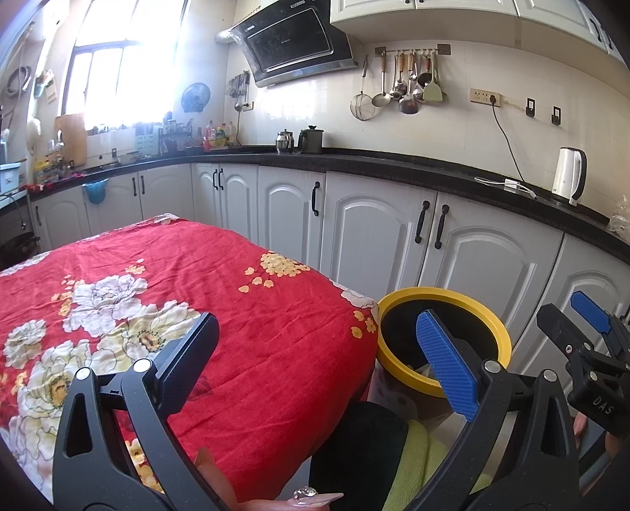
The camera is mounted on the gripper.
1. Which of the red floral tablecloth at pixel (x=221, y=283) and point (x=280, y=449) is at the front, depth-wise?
Should be point (x=280, y=449).
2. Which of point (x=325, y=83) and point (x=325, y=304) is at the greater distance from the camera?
I think point (x=325, y=83).
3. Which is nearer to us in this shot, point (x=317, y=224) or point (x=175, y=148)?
It's point (x=317, y=224).
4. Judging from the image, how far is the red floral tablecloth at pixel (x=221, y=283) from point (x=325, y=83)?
My estimate is 57.2 inches.
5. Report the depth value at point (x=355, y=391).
Close to 10.5 inches.
